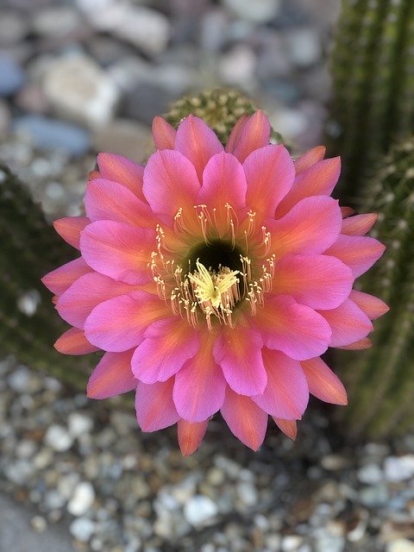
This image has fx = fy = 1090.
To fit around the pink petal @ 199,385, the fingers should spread 1.9 cm.
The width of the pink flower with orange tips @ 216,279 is 12.9 cm.
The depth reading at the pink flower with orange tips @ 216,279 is 43.9 cm.
